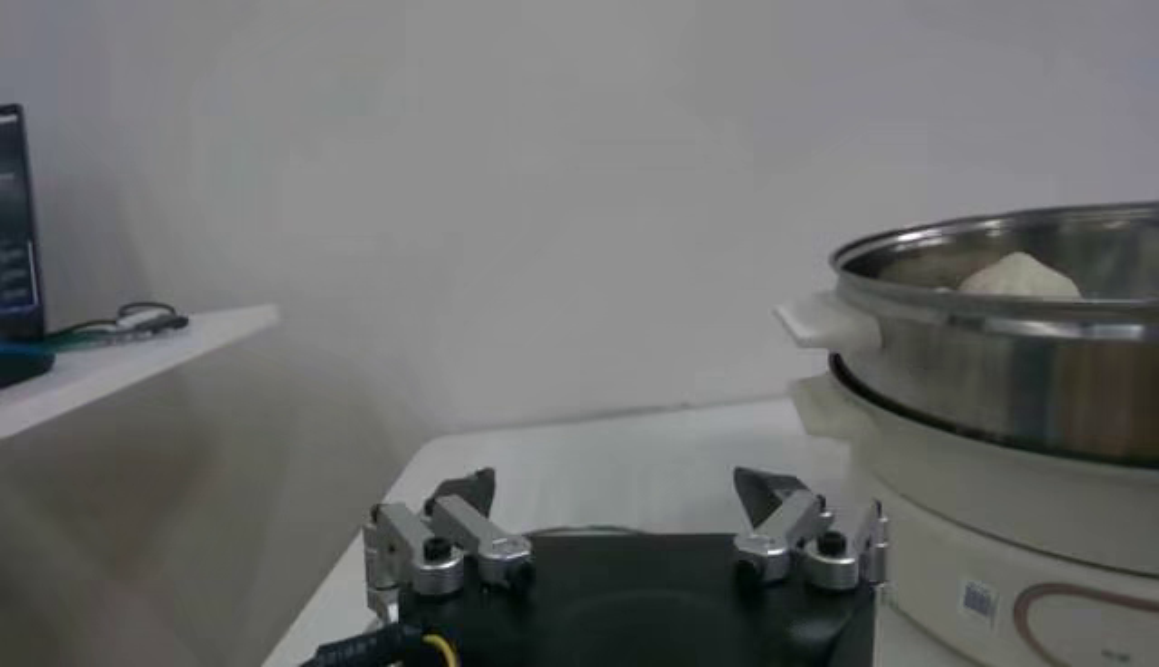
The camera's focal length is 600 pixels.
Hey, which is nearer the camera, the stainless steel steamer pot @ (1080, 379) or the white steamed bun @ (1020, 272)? The stainless steel steamer pot.
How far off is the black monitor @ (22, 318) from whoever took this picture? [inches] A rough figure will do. 25 inches.
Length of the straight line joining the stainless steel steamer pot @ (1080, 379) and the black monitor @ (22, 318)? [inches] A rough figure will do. 36 inches.
